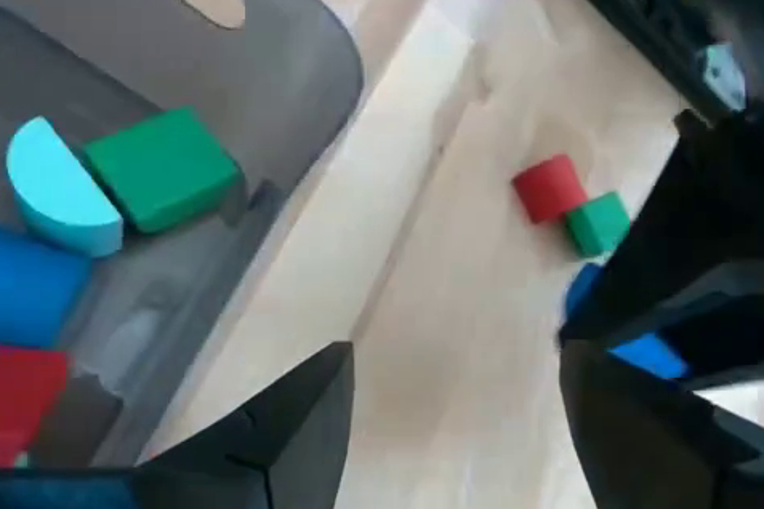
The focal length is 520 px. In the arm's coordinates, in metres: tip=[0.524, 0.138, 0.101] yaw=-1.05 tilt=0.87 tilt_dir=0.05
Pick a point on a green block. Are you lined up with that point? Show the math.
Green block: at (165, 170)
Where the gripper would land if it went straight down: (302, 413)
Offset right in the image ≈ -0.061 m
Offset up in the image ≈ 0.067 m
Image right, in the arm's axes = (cos(yaw), sin(yaw)) = (cos(-1.05), sin(-1.05)) = (0.498, -0.867)
Image up, in the arm's axes = (-sin(yaw), cos(yaw)) = (0.867, 0.498)
Move = offset right * image right + offset up * image up = -0.061 * (0.498, -0.867) + 0.067 * (0.867, 0.498) = (0.028, 0.086) m
Goal = tip + move = (0.524, 0.138) + (0.028, 0.086) = (0.552, 0.224) m
Length of the move = sqrt(0.028^2 + 0.086^2) = 0.090 m
Lined up (within 0.02 m)? 0.090 >= 0.02, so no
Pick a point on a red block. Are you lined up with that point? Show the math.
Red block: at (550, 189)
Where the gripper would land if it went straight down: (302, 413)
Offset right in the image ≈ 0.120 m
Offset up in the image ≈ 0.121 m
Image right, in the arm's axes = (cos(yaw), sin(yaw)) = (cos(-1.05), sin(-1.05)) = (0.498, -0.867)
Image up, in the arm's axes = (-sin(yaw), cos(yaw)) = (0.867, 0.498)
Move = offset right * image right + offset up * image up = 0.120 * (0.498, -0.867) + 0.121 * (0.867, 0.498) = (0.165, -0.044) m
Goal = tip + move = (0.524, 0.138) + (0.165, -0.044) = (0.689, 0.094) m
Length of the move = sqrt(0.165^2 + (-0.044)^2) = 0.171 m
Lined up (within 0.02 m)? 0.171 >= 0.02, so no
